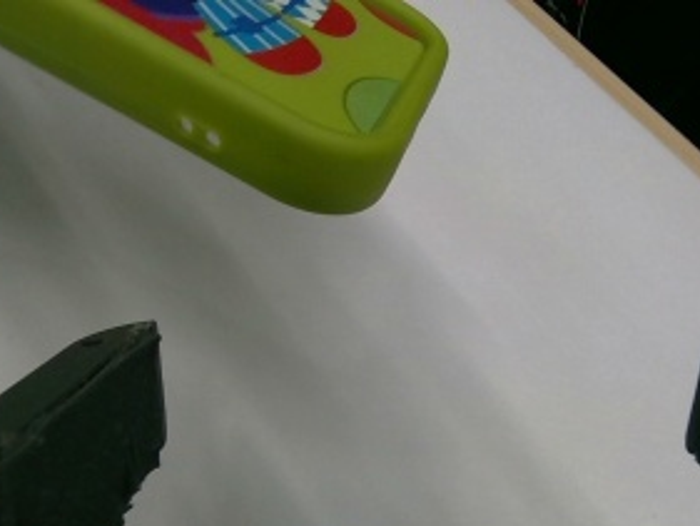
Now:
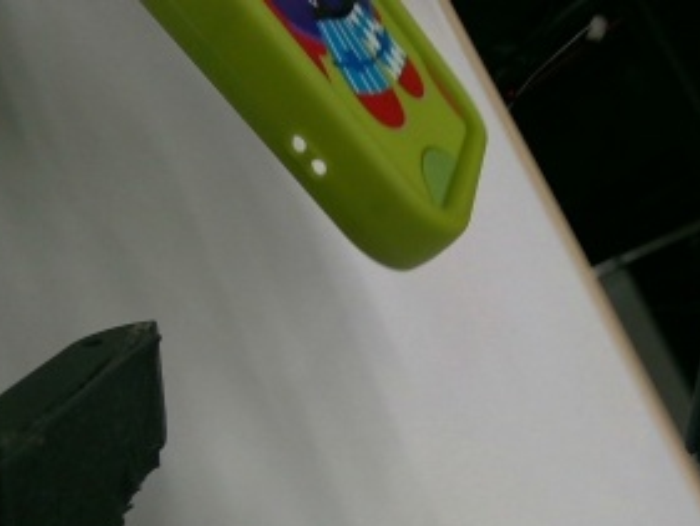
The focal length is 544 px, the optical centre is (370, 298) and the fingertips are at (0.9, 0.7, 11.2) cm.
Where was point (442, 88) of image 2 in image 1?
[384, 16]
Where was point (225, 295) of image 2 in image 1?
[254, 292]
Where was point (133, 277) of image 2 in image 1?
[161, 295]
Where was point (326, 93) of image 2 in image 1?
[187, 64]
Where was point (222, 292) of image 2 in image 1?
[251, 290]
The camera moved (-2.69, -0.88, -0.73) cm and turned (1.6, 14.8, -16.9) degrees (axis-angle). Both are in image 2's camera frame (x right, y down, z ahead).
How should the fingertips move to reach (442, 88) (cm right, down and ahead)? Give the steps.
Same point in image 1: (384, 16)
Lens distortion: small
Without the rotation = (384, 16) rotated by (-1.6, -14.8, 16.9) degrees = (324, 28)
Shift in x = 324 - 442 = -118 px
Pixels from centre = 324 - 370 = -46 px
Depth = (focal length * move right - pixels from centre * move ahead) / shift = (544 * (-2.69) - (-46) * (-0.73)) / (-118) = (-1463.36 - 33.58) / (-118) = -1496.94 / (-118) = 12.7 cm
Right of the camera = (x - centre x) * depth / focal length = (442 - 370) * 12.7 / 544 = 1.7 cm
Down from the camera = (y - centre y) * depth / focal length = (88 - 298) * 12.7 / 544 = -4.9 cm
Offset = (right, down, depth) - fingertips = (1.7, -4.9, 12.7) - (0.9, 0.7, 11.2) = (0.8, -5.6, 1.5) cm
Between the fingers? no
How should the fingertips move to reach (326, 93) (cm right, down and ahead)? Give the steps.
Same point in image 1: (187, 64)
Lens distortion: small
Without the rotation = (187, 64) rotated by (-1.6, -14.8, 16.9) degrees = (105, -12)
Shift in x = 105 - 326 = -221 px
Pixels from centre = 105 - 370 = -265 px
Depth = (focal length * move right - pixels from centre * move ahead) / shift = (544 * (-2.69) - (-265) * (-0.73)) / (-221) = (-1463.36 - 193.45) / (-221) = -1656.81 / (-221) = 7.5 cm
Right of the camera = (x - centre x) * depth / focal length = (326 - 370) * 7.5 / 544 = -0.6 cm
Down from the camera = (y - centre y) * depth / focal length = (93 - 298) * 7.5 / 544 = -2.8 cm
Offset = (right, down, depth) - fingertips = (-0.6, -2.8, 7.5) - (0.9, 0.7, 11.2) = (-1.5, -3.5, -3.7) cm
Between the fingers? no
